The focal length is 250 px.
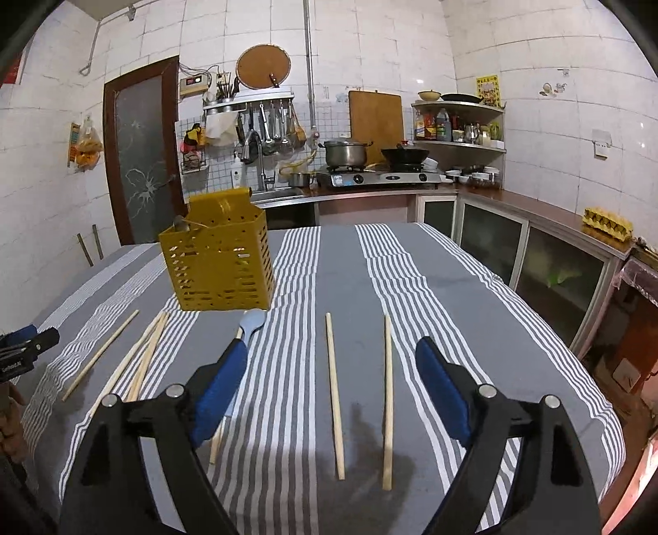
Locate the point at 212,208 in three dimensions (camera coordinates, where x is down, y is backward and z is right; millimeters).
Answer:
(-98, -362, -185)

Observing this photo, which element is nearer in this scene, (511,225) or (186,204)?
(511,225)

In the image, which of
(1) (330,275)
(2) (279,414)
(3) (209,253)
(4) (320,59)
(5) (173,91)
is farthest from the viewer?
(4) (320,59)

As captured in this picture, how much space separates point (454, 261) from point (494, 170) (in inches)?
63.88

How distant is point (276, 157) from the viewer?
1533 mm

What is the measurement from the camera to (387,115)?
5.269 feet

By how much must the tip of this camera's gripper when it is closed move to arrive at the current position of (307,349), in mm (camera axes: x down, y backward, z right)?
(54, -151, -26)

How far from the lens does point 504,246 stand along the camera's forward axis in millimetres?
1141

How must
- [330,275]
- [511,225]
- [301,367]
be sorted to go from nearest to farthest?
[301,367] → [330,275] → [511,225]

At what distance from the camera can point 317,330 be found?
310 mm

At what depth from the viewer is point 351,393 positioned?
21.9 centimetres

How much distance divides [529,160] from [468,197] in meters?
0.667

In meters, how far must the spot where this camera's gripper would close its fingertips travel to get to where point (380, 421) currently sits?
0.118

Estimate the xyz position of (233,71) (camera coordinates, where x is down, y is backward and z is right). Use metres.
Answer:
(-1.334, -1.214, -0.642)

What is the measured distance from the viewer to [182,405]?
2.42 inches

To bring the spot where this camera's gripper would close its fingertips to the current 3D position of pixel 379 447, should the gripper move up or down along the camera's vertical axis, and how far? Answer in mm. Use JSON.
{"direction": "down", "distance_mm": 105}

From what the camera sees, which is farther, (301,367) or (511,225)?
(511,225)

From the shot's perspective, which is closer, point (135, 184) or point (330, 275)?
point (330, 275)

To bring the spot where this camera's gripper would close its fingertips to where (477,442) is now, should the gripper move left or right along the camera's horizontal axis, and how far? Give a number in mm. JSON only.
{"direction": "right", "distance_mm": 38}

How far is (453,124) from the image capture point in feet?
5.049

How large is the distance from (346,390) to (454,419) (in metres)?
0.173

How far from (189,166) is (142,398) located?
148.6 cm

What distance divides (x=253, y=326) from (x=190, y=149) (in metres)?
1.517

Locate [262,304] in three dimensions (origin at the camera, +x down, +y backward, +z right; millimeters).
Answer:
(48, -355, -97)

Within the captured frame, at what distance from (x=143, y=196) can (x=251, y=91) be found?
1.056 m

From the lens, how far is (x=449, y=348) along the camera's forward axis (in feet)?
0.839

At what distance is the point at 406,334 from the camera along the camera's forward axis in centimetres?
28.8
